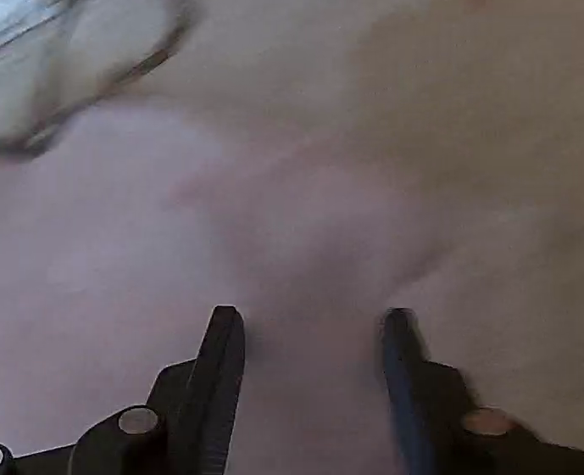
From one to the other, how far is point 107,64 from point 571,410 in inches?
10.01

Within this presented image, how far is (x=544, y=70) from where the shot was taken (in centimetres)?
17.1

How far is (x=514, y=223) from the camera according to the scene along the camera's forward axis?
0.160 m

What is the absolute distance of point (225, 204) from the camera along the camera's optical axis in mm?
184

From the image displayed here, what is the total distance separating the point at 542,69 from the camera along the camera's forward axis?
0.172 meters

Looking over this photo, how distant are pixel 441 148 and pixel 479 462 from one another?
0.405 ft

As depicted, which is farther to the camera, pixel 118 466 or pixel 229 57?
pixel 229 57

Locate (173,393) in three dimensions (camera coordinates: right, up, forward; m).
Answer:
(-0.023, -0.030, 0.095)

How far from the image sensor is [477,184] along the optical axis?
0.550 feet

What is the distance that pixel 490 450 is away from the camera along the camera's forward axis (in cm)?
7.3

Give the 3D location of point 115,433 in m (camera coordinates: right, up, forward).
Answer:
(-0.029, -0.033, 0.079)

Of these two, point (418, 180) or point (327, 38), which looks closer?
point (418, 180)

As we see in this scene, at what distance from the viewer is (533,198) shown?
16.0cm

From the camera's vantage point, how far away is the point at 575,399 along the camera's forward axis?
0.446ft

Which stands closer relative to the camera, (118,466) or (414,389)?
(118,466)

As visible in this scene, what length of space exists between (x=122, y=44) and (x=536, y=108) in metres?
0.201

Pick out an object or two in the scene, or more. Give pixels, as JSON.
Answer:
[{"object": "cloth", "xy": [114, 281]}]

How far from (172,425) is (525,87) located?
16.2cm
